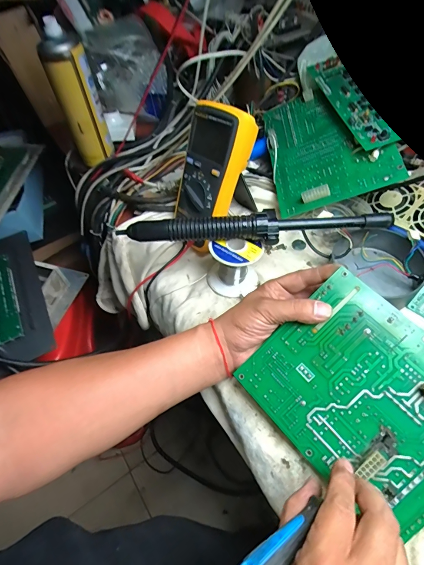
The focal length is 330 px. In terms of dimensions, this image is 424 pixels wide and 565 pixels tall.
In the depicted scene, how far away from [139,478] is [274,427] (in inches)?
28.72

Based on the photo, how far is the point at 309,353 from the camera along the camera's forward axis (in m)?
0.322

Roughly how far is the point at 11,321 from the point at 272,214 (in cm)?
48.4

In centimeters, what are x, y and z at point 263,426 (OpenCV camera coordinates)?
(5.3, 14.9, 33.6)

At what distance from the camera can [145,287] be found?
18.28 inches

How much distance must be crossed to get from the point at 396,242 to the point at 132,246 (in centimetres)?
35.8

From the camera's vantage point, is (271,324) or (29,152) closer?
(271,324)

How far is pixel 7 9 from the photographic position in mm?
526

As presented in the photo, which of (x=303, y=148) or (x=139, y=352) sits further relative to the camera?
(x=303, y=148)

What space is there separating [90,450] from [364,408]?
9.77 inches

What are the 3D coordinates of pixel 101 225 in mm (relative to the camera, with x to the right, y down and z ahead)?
(-188, -98, 556)

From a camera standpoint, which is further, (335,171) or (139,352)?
(335,171)

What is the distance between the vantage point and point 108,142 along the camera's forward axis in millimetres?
603

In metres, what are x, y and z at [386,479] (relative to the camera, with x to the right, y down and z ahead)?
(0.148, 0.167, 0.275)

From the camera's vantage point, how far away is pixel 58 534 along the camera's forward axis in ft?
1.207

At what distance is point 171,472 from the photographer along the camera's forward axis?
35.32 inches

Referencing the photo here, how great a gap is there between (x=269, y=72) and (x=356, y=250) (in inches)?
13.98

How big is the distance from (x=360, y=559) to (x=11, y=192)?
2.576 feet

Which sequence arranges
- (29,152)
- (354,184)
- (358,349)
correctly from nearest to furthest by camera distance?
(358,349)
(354,184)
(29,152)

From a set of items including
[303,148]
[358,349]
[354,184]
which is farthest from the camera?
[303,148]

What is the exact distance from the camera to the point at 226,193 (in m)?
0.409

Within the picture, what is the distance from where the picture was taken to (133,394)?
304 mm

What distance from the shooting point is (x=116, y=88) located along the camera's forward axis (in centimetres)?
62.0
